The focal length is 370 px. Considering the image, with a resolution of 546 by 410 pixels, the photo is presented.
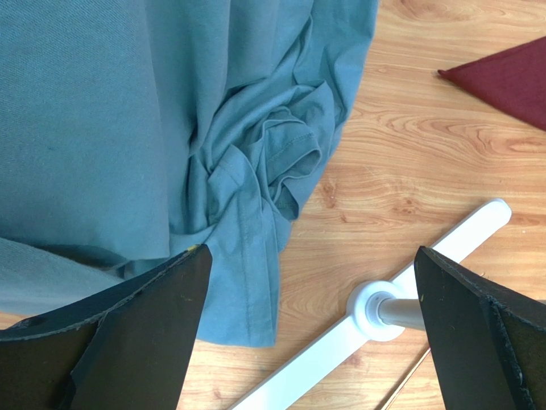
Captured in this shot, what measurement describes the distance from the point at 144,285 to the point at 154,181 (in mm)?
119

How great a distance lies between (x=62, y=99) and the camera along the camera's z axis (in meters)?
0.150

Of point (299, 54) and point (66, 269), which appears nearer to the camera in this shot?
point (66, 269)

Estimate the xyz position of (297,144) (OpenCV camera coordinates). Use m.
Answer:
(0.024, -0.058, 0.359)

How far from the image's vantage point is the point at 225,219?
0.350 m

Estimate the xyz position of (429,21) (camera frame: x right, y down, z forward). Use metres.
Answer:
(0.202, -0.237, 0.458)

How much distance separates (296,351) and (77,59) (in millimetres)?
305

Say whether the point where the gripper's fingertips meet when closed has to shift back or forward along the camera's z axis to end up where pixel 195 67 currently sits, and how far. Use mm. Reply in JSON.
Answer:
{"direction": "forward", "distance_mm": 97}

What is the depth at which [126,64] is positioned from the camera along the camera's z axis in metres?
0.159

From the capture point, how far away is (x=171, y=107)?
0.883ft

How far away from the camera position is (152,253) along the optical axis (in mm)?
251

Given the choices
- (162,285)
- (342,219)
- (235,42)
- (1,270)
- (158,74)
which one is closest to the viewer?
(162,285)

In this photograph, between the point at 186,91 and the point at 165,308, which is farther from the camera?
the point at 186,91

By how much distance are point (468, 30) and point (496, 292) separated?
19.34 inches

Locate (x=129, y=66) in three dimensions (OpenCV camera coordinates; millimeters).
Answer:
(-59, -58, 161)

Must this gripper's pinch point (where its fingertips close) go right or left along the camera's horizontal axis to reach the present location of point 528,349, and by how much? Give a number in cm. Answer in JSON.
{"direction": "right", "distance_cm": 3.3}

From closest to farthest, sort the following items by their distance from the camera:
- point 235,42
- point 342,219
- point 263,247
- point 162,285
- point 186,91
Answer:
point 162,285 → point 186,91 → point 235,42 → point 263,247 → point 342,219

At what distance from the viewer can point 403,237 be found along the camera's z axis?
391 millimetres

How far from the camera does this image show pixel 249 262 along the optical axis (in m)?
0.351

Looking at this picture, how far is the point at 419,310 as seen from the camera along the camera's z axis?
10.10 inches

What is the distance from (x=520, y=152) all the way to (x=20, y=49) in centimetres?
48.8

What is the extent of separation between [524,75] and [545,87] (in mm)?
34

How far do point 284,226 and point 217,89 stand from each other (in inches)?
5.79

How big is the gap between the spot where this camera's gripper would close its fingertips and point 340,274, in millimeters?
240

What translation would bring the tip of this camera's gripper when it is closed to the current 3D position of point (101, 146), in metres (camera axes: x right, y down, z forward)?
(-0.093, -0.047, 0.029)

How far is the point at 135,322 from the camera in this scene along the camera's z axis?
0.091m

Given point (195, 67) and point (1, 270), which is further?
point (195, 67)
